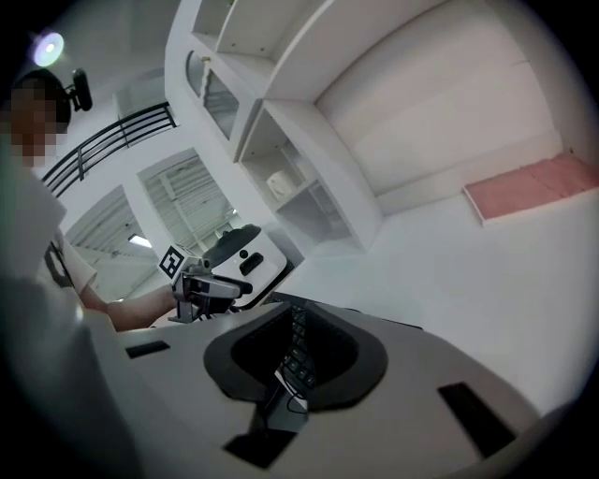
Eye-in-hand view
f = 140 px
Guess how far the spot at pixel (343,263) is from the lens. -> 41 cm
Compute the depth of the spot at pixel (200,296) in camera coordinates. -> 24 cm
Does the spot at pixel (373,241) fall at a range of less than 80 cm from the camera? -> yes
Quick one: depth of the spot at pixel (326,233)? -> 67 cm
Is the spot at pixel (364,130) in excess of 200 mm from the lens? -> yes
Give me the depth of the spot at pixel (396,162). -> 36 cm
